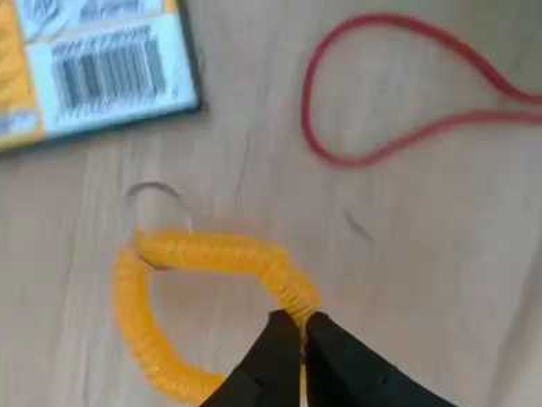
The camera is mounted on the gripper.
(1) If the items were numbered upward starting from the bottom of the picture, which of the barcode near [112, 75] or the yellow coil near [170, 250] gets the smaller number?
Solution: The yellow coil
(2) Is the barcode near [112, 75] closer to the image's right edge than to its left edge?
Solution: No
